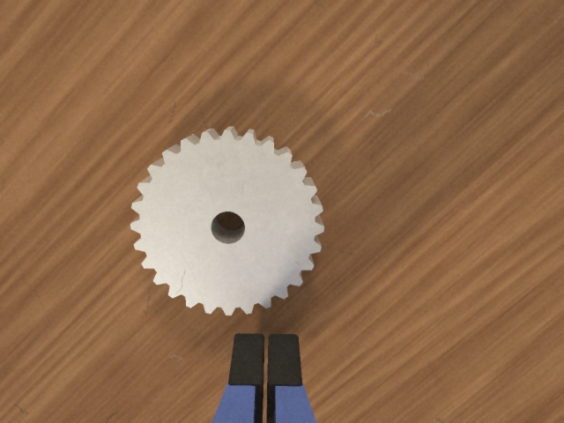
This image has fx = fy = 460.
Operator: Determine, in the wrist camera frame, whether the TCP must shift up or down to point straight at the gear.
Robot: up
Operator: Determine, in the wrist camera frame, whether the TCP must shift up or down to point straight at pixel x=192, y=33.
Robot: up
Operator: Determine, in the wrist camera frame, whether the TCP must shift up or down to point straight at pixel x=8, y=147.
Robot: up
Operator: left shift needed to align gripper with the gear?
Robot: Yep
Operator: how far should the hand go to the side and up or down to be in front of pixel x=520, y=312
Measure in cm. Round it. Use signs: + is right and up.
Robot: (8, 1)
